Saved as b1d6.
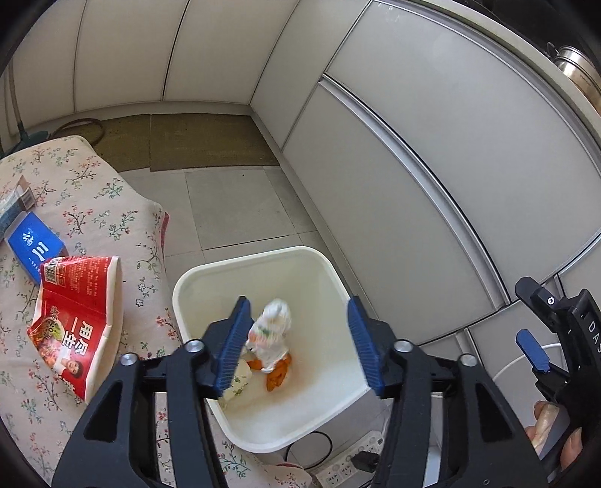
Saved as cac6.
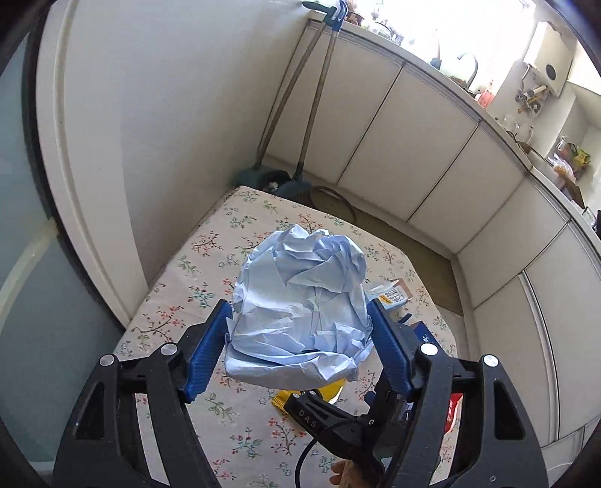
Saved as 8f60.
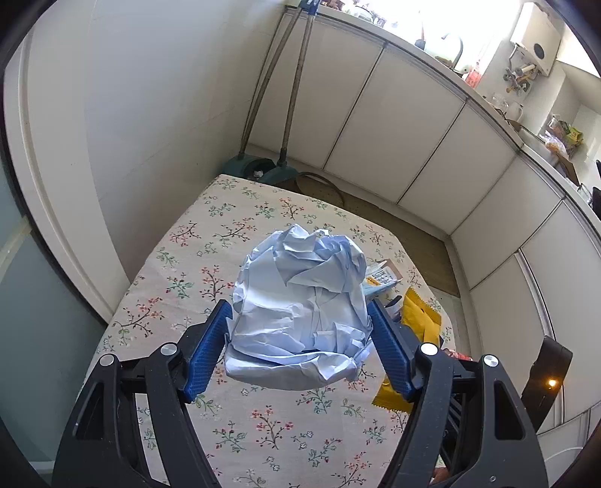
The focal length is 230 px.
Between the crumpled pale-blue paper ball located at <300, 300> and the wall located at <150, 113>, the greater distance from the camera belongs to the wall.
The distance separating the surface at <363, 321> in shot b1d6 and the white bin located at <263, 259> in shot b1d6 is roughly 219 mm.
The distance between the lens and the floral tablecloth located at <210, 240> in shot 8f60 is 357 mm.
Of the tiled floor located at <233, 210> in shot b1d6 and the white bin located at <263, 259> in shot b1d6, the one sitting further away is the tiled floor.
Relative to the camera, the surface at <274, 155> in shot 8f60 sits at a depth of 996 mm.
